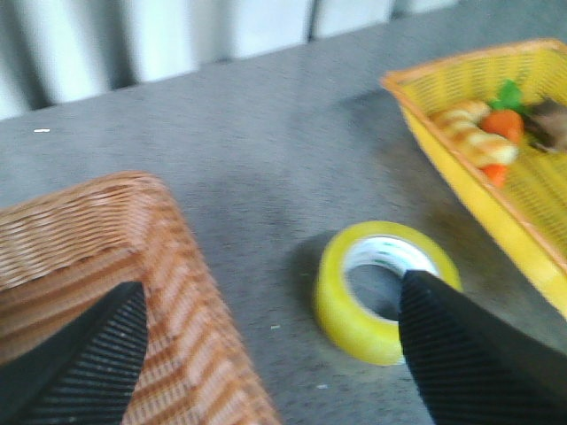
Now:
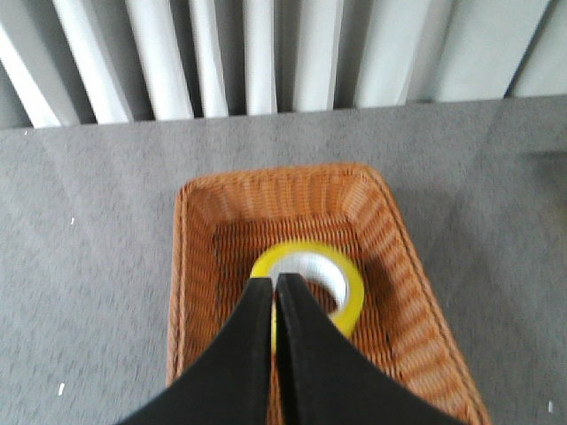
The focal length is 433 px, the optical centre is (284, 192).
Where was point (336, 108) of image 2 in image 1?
[110, 90]
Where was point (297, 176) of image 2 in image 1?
[35, 217]
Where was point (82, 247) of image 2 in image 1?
out of view
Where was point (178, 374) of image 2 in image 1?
out of view
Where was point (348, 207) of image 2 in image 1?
[131, 234]
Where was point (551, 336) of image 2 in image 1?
hidden
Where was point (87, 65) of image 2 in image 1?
out of view
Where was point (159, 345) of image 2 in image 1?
out of view
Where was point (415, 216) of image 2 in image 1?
[226, 215]
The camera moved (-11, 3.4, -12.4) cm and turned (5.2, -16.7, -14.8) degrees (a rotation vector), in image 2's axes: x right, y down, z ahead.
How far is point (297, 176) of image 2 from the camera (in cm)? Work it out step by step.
Match in image 1: (35, 217)
Lens distortion: small
Corrected for the turn = (35, 217) rotated by (-5.2, 16.7, 14.8) degrees = (178, 209)
Disparity in x = 178 - 297 = -119 px
Pixels from centre = 178 - 284 = -106 px
Depth = (focal length × move right - pixels from centre × move ahead) / disparity = (433 × (-11) - (-106) × (-12.4)) / (-119) = (-4763 - 1314.4) / (-119) = -6077.4 / (-119) = 51.1 cm
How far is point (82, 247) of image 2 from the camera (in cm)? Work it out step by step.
Match in image 1: out of view, so can't triangulate
Estimated depth ≈ 52.4 cm
